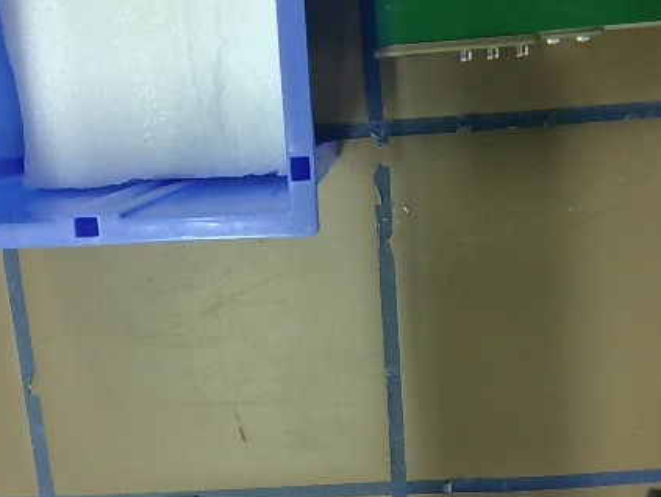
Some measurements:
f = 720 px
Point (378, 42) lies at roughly 0.363 m from the camera.
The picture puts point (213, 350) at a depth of 0.477 m.
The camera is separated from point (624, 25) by 0.351 m.
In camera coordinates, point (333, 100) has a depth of 0.439 m.
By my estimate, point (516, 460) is 0.476 m from the camera.
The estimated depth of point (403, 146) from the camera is 0.442 m.
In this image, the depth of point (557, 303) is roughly 0.454 m.
